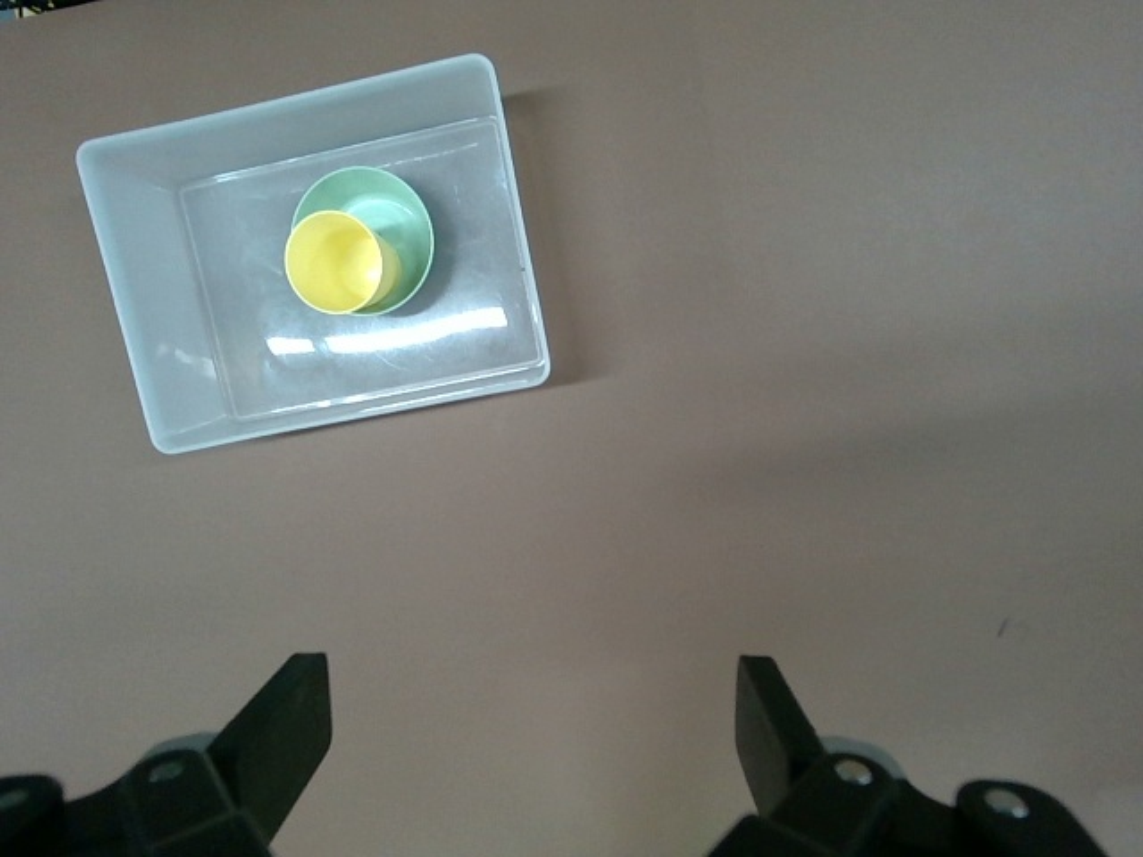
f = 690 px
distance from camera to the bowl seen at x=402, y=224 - 0.602 m
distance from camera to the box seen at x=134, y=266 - 0.545 m
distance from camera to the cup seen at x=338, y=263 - 0.539 m
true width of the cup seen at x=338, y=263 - 0.073 m
